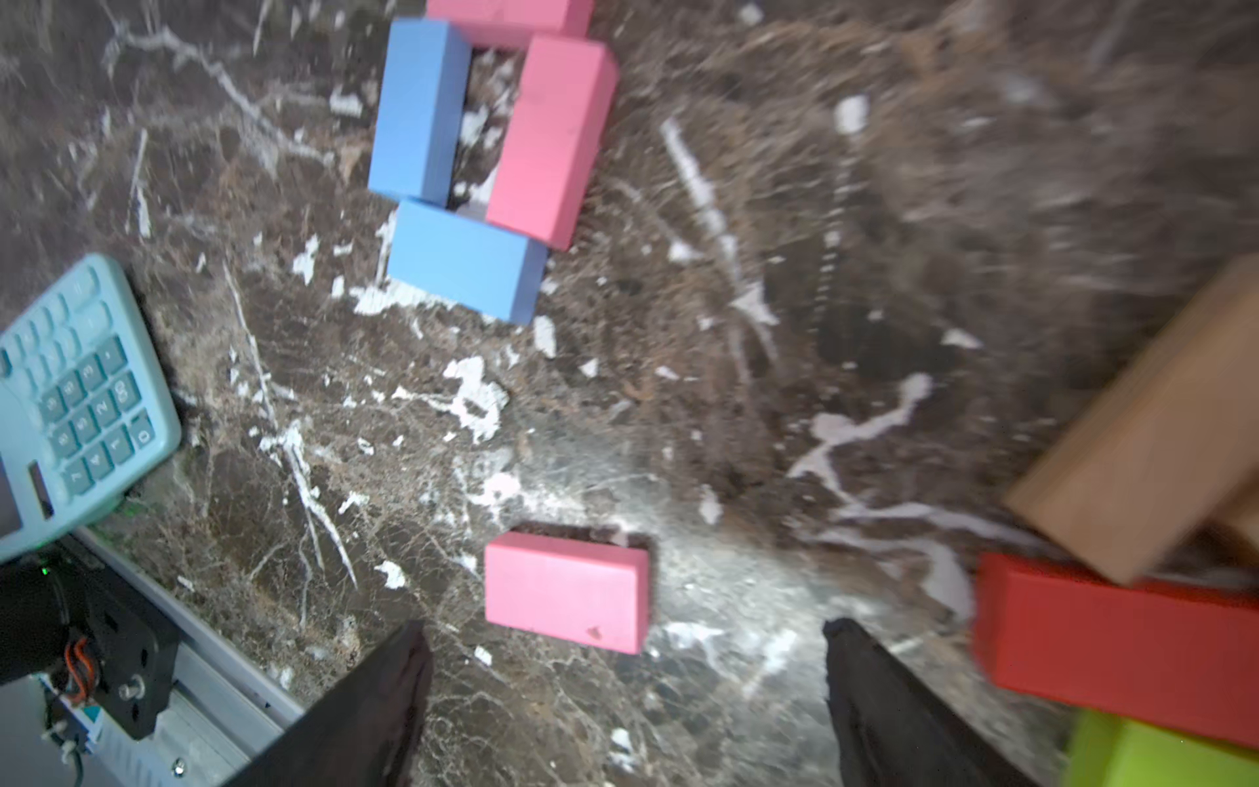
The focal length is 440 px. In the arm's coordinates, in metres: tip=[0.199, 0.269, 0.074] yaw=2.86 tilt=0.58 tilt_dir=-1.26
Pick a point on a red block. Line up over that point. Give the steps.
Red block: at (1147, 651)
Spot straight below the gripper: (690, 550)
Offset right in the picture ≈ 0.113 m
Offset up in the picture ≈ -0.006 m
Picture right, in the arm's axes = (cos(yaw), sin(yaw)) = (cos(2.86), sin(2.86)) = (-0.961, 0.278)
Picture up, in the arm's axes = (-sin(yaw), cos(yaw)) = (-0.278, -0.961)
Move = offset right × picture right + offset up × picture up = 0.113 × (-0.961, 0.278) + (-0.006) × (-0.278, -0.961) = (-0.107, 0.037) m
Goal = tip + move = (0.199, 0.269) + (-0.107, 0.037) = (0.092, 0.306) m
Distance to move = √((-0.107)² + 0.037²) = 0.113 m
Lined up to begin with (within 0.02 m)? 0.113 ≥ 0.02, so no
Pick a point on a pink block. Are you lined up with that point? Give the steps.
Pink block: at (566, 588)
Spot straight below the gripper: (690, 550)
Offset right in the picture ≈ -0.041 m
Offset up in the picture ≈ -0.014 m
Picture right, in the arm's axes = (cos(yaw), sin(yaw)) = (cos(2.86), sin(2.86)) = (-0.961, 0.278)
Picture up, in the arm's axes = (-sin(yaw), cos(yaw)) = (-0.278, -0.961)
Move = offset right × picture right + offset up × picture up = -0.041 × (-0.961, 0.278) + (-0.014) × (-0.278, -0.961) = (0.043, 0.002) m
Goal = tip + move = (0.199, 0.269) + (0.043, 0.002) = (0.242, 0.271) m
Distance to move = √(0.043² + 0.002²) = 0.043 m
Lined up (within 0.02 m)? 0.043 ≥ 0.02, so no
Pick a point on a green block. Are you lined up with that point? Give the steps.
Green block: at (1125, 752)
Spot straight below the gripper: (690, 550)
Offset right in the picture ≈ 0.110 m
Offset up in the picture ≈ -0.031 m
Picture right, in the arm's axes = (cos(yaw), sin(yaw)) = (cos(2.86), sin(2.86)) = (-0.961, 0.278)
Picture up, in the arm's axes = (-sin(yaw), cos(yaw)) = (-0.278, -0.961)
Move = offset right × picture right + offset up × picture up = 0.110 × (-0.961, 0.278) + (-0.031) × (-0.278, -0.961) = (-0.097, 0.060) m
Goal = tip + move = (0.199, 0.269) + (-0.097, 0.060) = (0.102, 0.329) m
Distance to move = √((-0.097)² + 0.060²) = 0.114 m
Lined up (within 0.02 m)? 0.114 ≥ 0.02, so no
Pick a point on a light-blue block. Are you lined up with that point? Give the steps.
Light-blue block: at (430, 53)
Spot straight below the gripper: (690, 550)
Offset right in the picture ≈ -0.093 m
Offset up in the picture ≈ 0.169 m
Picture right, in the arm's axes = (cos(yaw), sin(yaw)) = (cos(2.86), sin(2.86)) = (-0.961, 0.278)
Picture up, in the arm's axes = (-sin(yaw), cos(yaw)) = (-0.278, -0.961)
Move = offset right × picture right + offset up × picture up = -0.093 × (-0.961, 0.278) + 0.169 × (-0.278, -0.961) = (0.042, -0.188) m
Goal = tip + move = (0.199, 0.269) + (0.042, -0.188) = (0.241, 0.081) m
Distance to move = √(0.042² + (-0.188)²) = 0.193 m
Lined up (within 0.02 m)? 0.193 ≥ 0.02, so no
